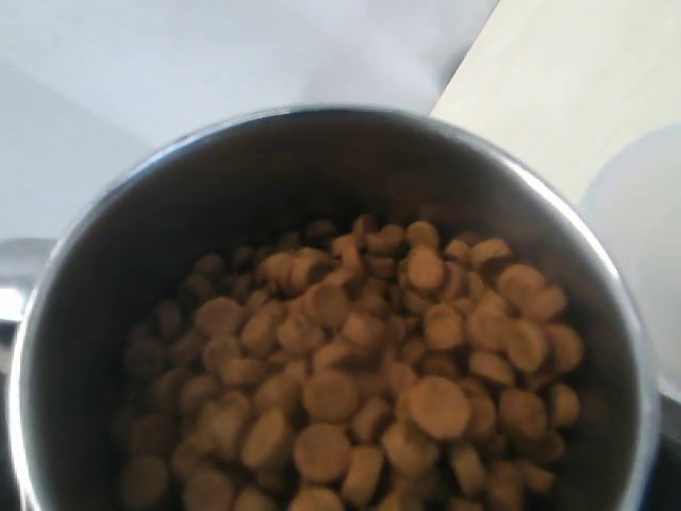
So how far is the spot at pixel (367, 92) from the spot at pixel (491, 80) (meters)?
0.108 meters

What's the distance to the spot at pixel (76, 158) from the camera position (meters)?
0.333 meters

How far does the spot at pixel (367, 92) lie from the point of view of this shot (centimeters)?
43.7 centimeters

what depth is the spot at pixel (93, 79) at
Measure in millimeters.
322 millimeters

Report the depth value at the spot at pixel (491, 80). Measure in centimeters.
45.1 centimeters

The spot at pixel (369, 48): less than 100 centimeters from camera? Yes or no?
yes

